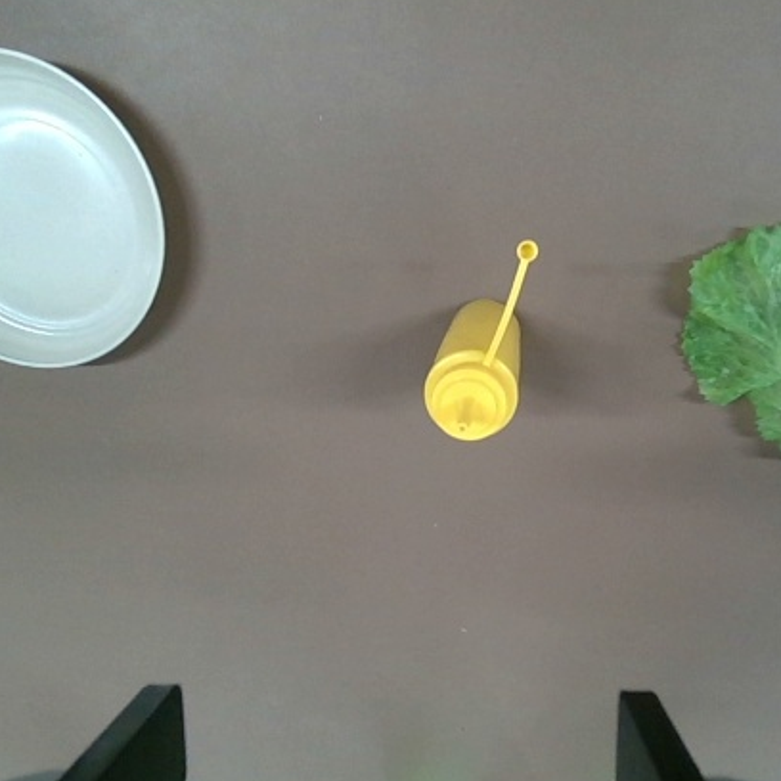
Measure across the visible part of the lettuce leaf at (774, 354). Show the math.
Actual span ~ 14.1 cm
Opposite edges: (773, 226), (775, 445)
Span in pixels = sqrt((775 - 773)**2 + (445 - 226)**2) = 219 px
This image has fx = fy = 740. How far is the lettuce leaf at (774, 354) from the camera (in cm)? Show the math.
Distance from the camera = focal length * actual span / span in pixels = 740 * 14.1 / 219 = 47.6 cm
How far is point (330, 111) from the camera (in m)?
0.46
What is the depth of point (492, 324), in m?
0.42
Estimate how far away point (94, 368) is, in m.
0.54
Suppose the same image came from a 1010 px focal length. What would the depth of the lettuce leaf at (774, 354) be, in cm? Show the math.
Distance from the camera = focal length * actual span / span in pixels = 1010 * 14.1 / 219 = 65.0 cm
